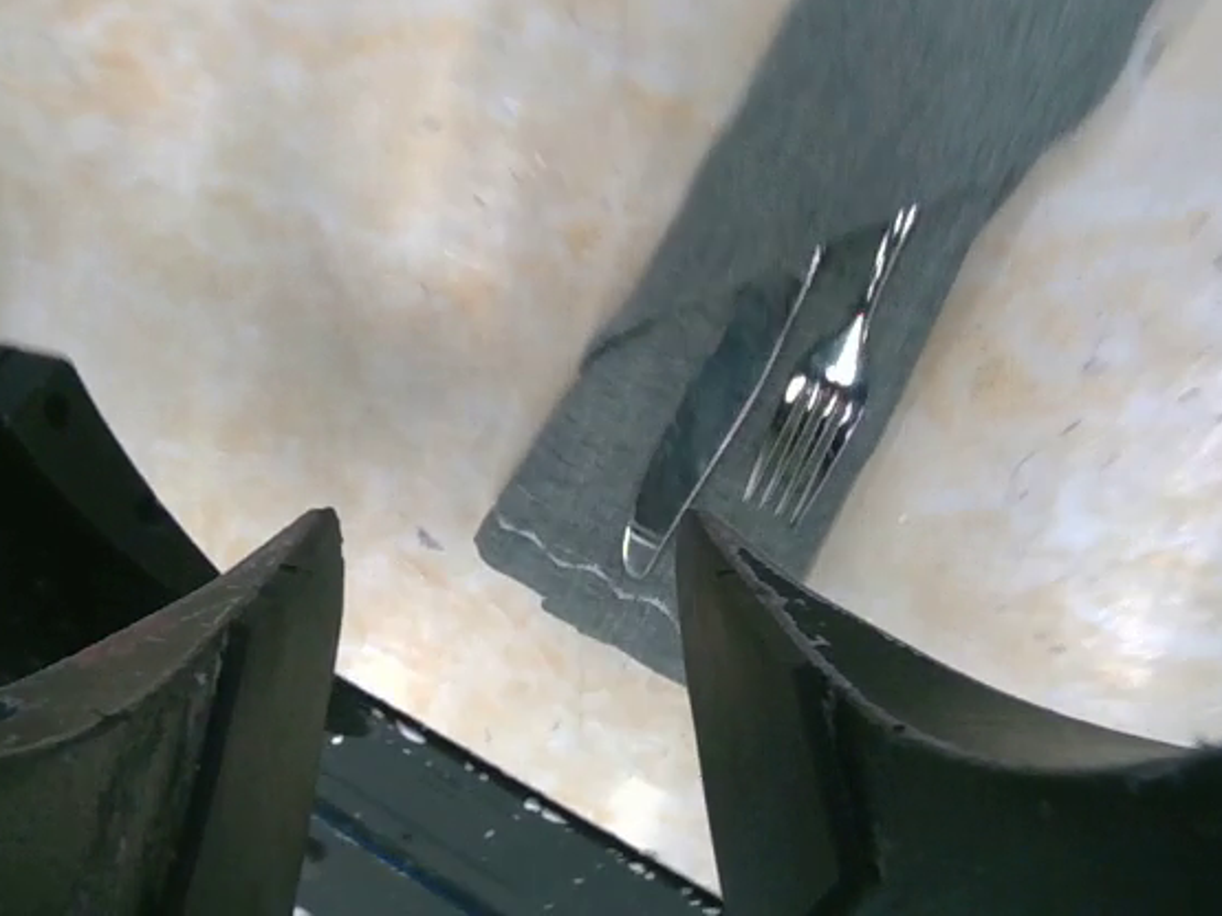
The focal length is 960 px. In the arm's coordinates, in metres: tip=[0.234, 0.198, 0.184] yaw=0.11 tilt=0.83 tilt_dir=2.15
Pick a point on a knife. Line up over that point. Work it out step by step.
Knife: pixel (725, 388)
Going straight down, the gripper lands at: (744, 397)
Offset right in the image ≈ -0.006 m
Offset up in the image ≈ 0.003 m
Image right, in the arm's axes = (cos(yaw), sin(yaw)) = (cos(0.11), sin(0.11)) = (0.994, 0.110)
Image up, in the arm's axes = (-sin(yaw), cos(yaw)) = (-0.110, 0.994)
Move = offset right × image right + offset up × image up = -0.006 × (0.994, 0.110) + 0.003 × (-0.110, 0.994) = (-0.006, 0.002) m
Goal = tip + move = (0.234, 0.198) + (-0.006, 0.002) = (0.228, 0.200) m
Length of the move = √((-0.006)² + 0.002²) = 0.006 m
Already lined up (within 0.02 m)? 0.006 < 0.02, so yes
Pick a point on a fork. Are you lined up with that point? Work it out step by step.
Fork: pixel (824, 397)
Going straight down, the gripper lands at: (744, 397)
Offset right in the image ≈ 0.022 m
Offset up in the image ≈ 0.002 m
Image right, in the arm's axes = (cos(yaw), sin(yaw)) = (cos(0.11), sin(0.11)) = (0.994, 0.110)
Image up, in the arm's axes = (-sin(yaw), cos(yaw)) = (-0.110, 0.994)
Move = offset right × image right + offset up × image up = 0.022 × (0.994, 0.110) + 0.002 × (-0.110, 0.994) = (0.022, 0.004) m
Goal = tip + move = (0.234, 0.198) + (0.022, 0.004) = (0.256, 0.202) m
Length of the move = √(0.022² + 0.004²) = 0.022 m
Lined up (within 0.02 m)? 0.022 ≥ 0.02, so no
